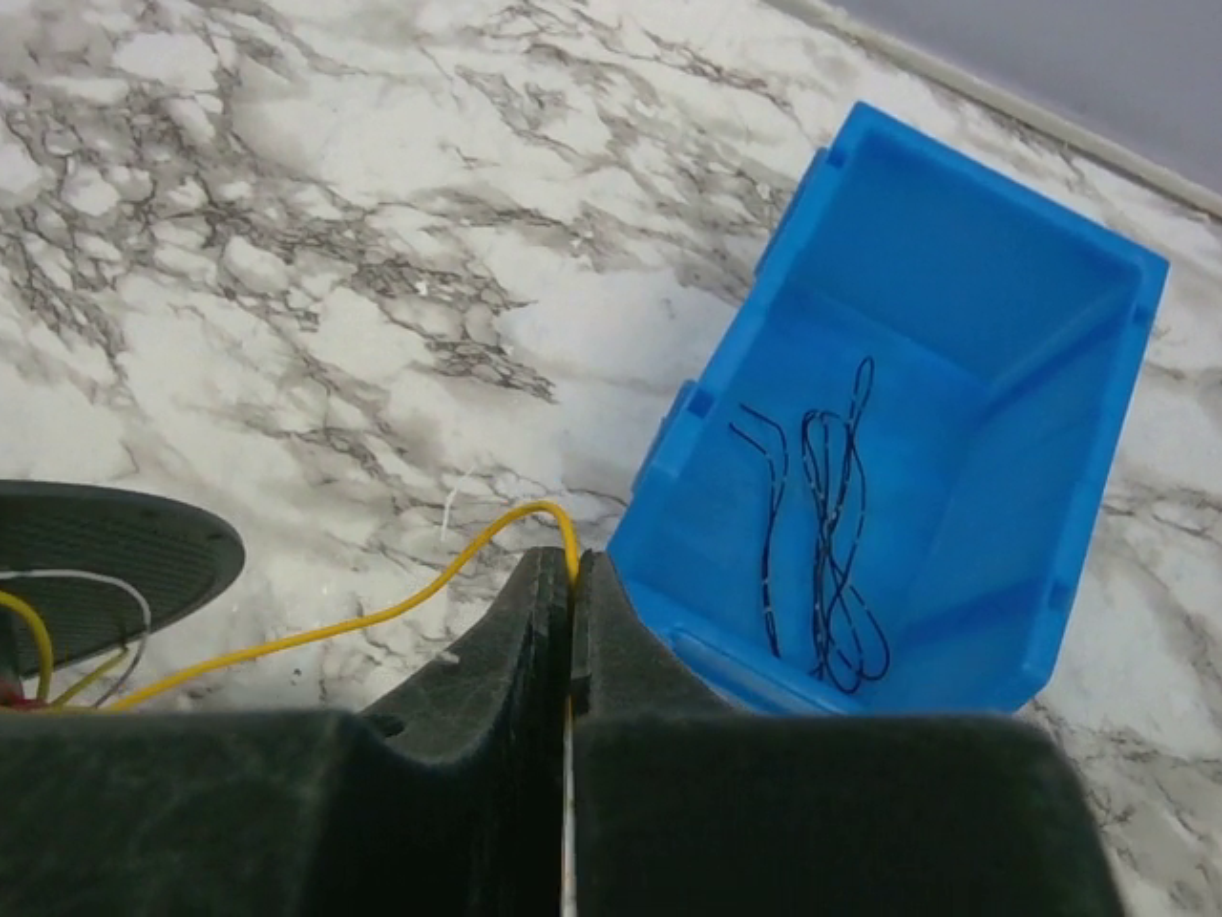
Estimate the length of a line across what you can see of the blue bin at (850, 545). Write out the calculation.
Actual size ≈ 14.9 cm
Edge pixels: (713, 357), (1085, 549)
Size in pixels = √((1085 − 713)² + (549 − 357)²) = 419 px
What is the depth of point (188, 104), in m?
0.445
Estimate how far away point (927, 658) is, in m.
0.346
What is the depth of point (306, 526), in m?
0.370
